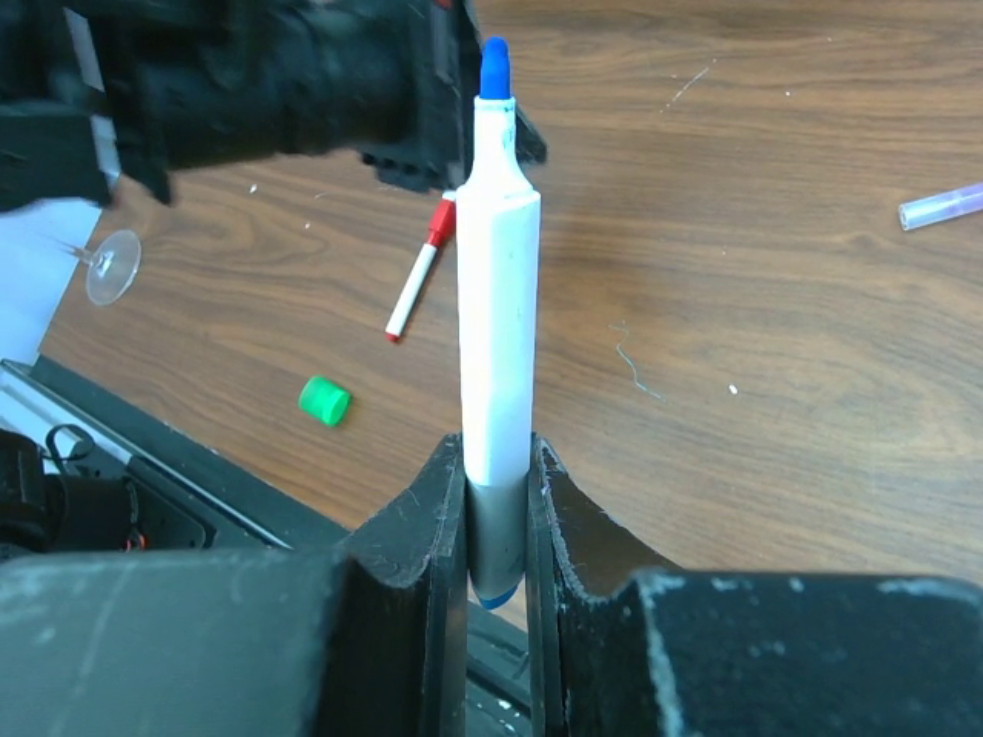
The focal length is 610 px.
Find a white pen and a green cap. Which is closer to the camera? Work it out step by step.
White pen: at (496, 198), depth ≈ 8.8 cm
Green cap: at (323, 398), depth ≈ 41.4 cm
Compare the depths: 8.8 < 41.4
Answer: white pen
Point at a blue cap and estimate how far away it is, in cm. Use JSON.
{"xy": [496, 76], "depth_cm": 8.2}
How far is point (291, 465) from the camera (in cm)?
43.2
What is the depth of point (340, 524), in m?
0.402
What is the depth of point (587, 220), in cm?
37.6
